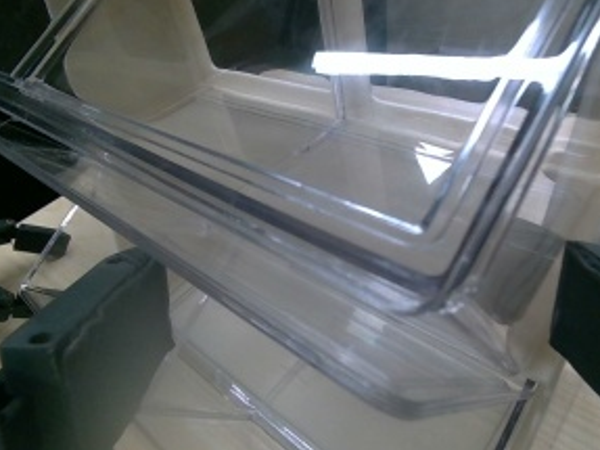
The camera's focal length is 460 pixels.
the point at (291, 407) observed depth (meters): 0.26
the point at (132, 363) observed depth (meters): 0.08
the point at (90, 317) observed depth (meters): 0.07
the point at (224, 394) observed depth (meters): 0.28
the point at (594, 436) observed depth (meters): 0.21
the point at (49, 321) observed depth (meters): 0.07
